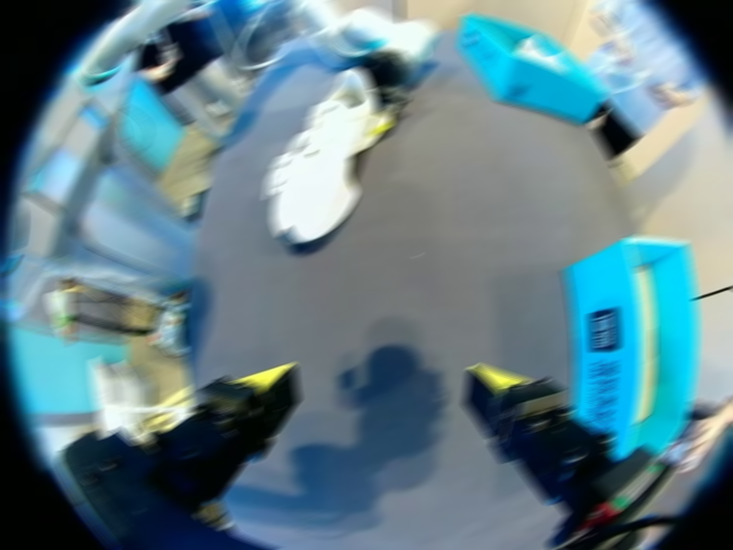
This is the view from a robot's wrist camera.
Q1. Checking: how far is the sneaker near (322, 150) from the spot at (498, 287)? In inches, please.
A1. 11.8 inches

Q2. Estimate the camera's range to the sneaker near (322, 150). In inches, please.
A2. 10.8 inches

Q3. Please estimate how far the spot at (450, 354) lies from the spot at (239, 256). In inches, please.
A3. 13.6 inches

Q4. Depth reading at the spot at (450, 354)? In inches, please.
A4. 11.5 inches

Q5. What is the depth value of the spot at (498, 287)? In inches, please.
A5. 12.1 inches

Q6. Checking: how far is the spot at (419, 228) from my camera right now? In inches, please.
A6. 13.0 inches

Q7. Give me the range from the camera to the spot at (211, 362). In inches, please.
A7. 11.9 inches

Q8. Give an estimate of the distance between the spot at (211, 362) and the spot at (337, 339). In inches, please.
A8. 8.9 inches

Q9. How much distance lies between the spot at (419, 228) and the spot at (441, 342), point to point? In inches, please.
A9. 6.2 inches

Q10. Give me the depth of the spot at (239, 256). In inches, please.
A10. 13.2 inches

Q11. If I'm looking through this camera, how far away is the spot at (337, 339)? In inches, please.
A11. 11.9 inches

